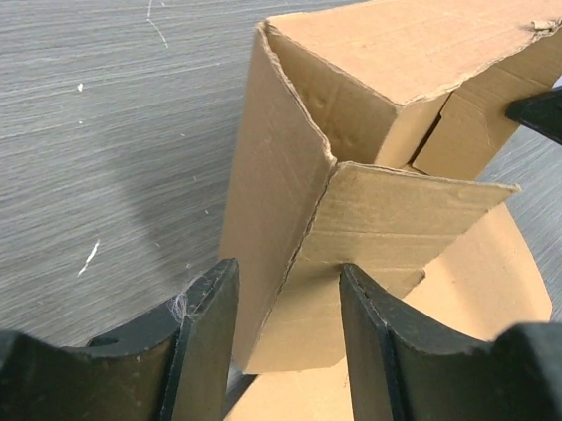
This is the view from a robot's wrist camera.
Need depth of the surface at (128, 153) from the camera. Reply in plain English.
0.277 m.
Depth order question: does the surface at (184, 116) come after the surface at (380, 213) going away from the camera?
Yes.
How much distance separates the camera from the surface at (307, 142)? Reply in plain English.
I'd estimate 0.114 m.
Which is further into the scene, the surface at (0, 194) or the surface at (522, 315)? Reply in plain English.
The surface at (522, 315).
Estimate the distance from the camera to the surface at (235, 380). Reply in plain English.
That's 0.254 m.
